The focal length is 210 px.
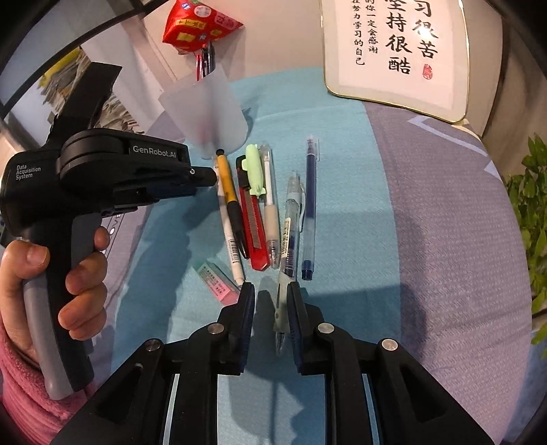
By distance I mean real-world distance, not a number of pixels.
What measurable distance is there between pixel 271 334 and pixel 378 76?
29.6 cm

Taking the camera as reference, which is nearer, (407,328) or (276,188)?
(407,328)

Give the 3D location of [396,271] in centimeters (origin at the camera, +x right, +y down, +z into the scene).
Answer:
(8.4, 2.5, 12.2)

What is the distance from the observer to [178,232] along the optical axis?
193 mm

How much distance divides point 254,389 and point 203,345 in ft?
0.255

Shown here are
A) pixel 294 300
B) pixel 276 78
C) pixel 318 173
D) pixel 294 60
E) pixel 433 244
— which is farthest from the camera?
pixel 294 60

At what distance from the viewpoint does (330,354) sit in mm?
66

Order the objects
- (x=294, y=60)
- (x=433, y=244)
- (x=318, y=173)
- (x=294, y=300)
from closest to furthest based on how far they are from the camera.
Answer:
(x=294, y=300), (x=433, y=244), (x=318, y=173), (x=294, y=60)

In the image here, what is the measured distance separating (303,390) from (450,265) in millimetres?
132

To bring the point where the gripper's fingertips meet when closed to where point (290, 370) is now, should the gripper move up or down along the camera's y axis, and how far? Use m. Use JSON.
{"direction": "down", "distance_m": 0.049}

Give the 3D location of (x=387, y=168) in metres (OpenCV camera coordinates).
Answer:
(0.103, -0.057, 0.160)

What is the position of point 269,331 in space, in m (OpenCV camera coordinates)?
(-0.002, 0.065, 0.129)

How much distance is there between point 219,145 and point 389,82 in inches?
8.71

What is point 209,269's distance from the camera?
0.164 meters

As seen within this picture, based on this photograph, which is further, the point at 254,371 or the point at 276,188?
the point at 276,188

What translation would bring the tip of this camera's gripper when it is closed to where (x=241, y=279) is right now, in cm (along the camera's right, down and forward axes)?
(-2.3, -0.4, 2.0)

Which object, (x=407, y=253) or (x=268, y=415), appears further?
(x=407, y=253)

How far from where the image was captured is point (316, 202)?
165 millimetres

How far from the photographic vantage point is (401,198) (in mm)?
145

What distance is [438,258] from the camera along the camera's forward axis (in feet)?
0.378

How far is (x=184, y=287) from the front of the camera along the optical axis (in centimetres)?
16.2

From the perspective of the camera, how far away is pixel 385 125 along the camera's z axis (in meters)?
0.184

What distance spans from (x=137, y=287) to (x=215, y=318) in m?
0.101

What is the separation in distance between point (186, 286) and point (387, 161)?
208mm

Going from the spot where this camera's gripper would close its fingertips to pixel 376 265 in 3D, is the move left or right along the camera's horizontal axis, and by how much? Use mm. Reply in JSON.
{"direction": "right", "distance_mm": 70}

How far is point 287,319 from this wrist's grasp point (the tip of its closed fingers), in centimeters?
2.0

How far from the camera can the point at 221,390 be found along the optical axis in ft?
0.377
